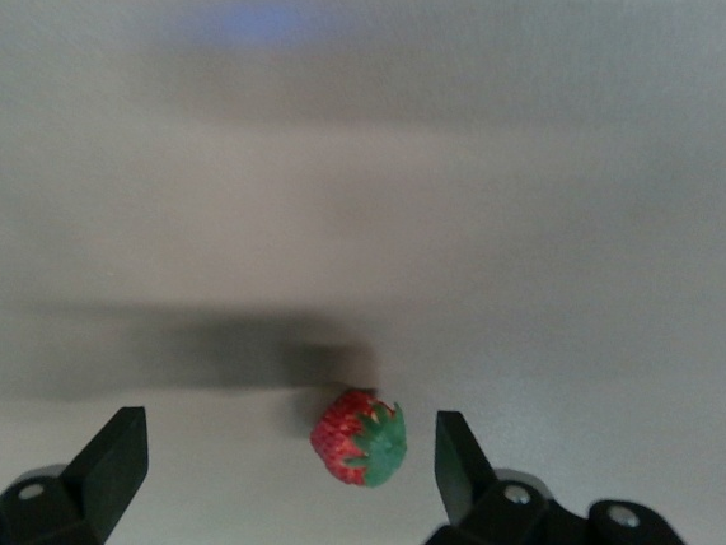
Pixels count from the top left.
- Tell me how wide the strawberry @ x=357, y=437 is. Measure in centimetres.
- 3.1 centimetres
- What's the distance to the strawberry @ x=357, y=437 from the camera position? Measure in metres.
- 0.167 metres
